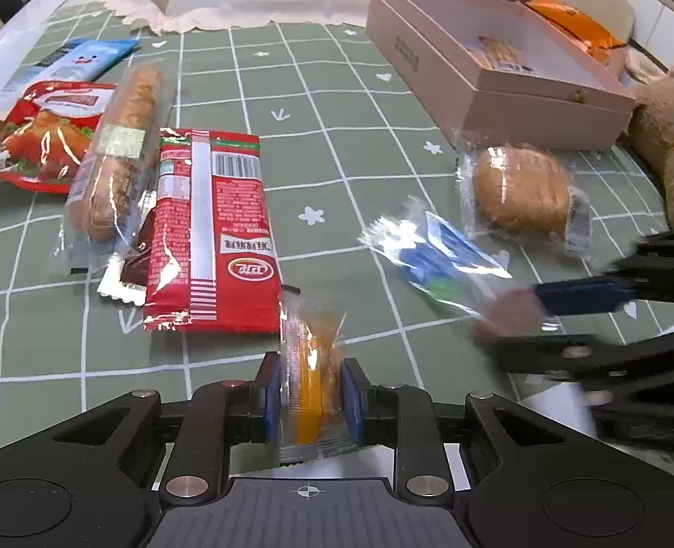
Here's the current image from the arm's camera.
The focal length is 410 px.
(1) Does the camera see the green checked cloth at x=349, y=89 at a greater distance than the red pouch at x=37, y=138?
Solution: Yes
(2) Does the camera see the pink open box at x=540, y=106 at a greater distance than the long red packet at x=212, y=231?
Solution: Yes
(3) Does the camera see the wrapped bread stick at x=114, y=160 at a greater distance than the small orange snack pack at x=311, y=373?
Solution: Yes
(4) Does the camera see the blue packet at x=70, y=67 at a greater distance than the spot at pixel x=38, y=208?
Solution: Yes
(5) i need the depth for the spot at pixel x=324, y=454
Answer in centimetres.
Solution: The camera is 14.6 cm from the spot at pixel x=324, y=454.
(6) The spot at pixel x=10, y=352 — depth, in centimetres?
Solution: Approximately 14.9 cm.
